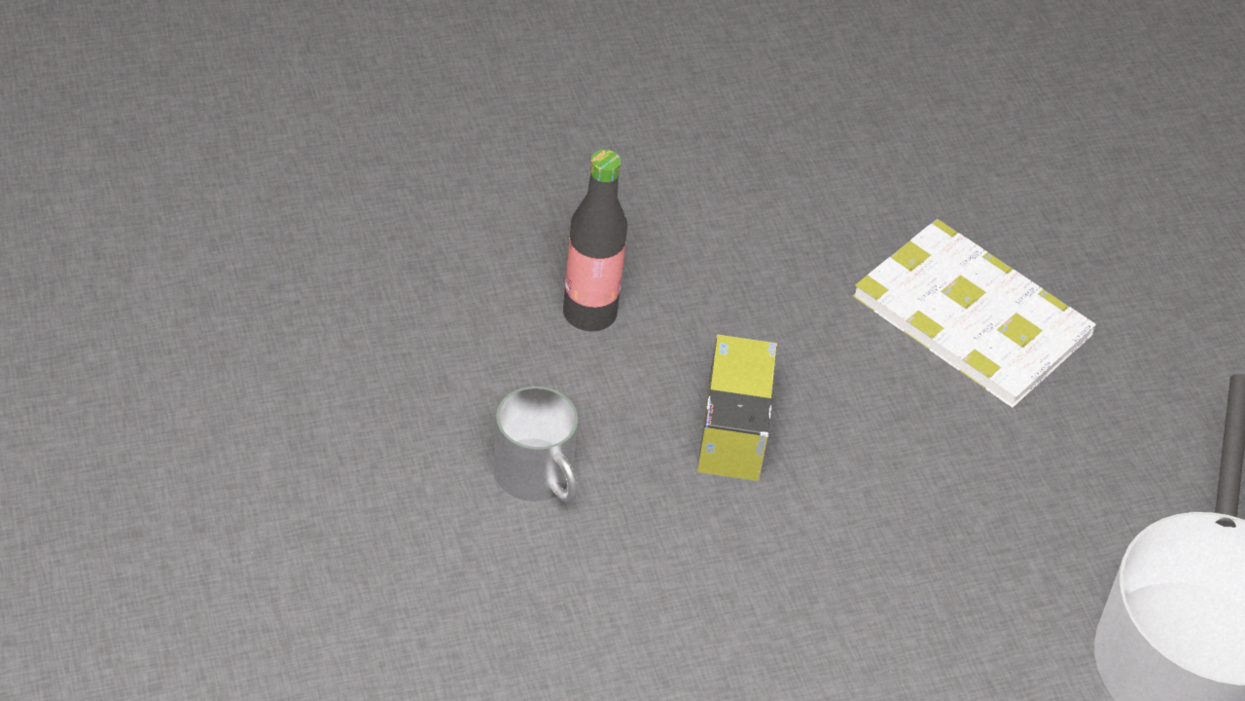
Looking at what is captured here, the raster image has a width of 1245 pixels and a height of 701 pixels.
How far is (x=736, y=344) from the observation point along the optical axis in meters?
2.363

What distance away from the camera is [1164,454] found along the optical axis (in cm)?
241.5

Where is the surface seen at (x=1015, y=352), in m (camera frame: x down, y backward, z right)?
(0.003, -2.469, 0.431)

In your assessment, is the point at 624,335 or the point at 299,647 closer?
the point at 299,647

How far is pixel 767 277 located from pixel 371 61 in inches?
22.36

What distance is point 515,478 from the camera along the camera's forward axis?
228.3 centimetres

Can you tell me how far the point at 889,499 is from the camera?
2343 millimetres

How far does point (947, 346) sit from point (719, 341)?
27.5 centimetres

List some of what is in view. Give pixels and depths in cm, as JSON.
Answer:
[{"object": "bottle", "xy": [596, 249], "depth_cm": 236.7}, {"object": "book", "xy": [975, 312], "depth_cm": 250.4}]

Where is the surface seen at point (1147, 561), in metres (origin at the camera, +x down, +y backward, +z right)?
(0.210, -2.253, 0.524)

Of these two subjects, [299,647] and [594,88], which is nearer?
[299,647]

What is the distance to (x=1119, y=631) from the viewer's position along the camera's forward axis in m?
2.159

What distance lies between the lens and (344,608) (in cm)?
220.0

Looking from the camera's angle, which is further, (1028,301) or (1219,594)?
(1028,301)

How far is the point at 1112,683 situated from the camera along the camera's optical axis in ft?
7.210

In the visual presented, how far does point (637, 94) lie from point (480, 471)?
2.000 feet

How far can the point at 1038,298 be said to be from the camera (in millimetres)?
2526

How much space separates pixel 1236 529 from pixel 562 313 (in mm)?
750
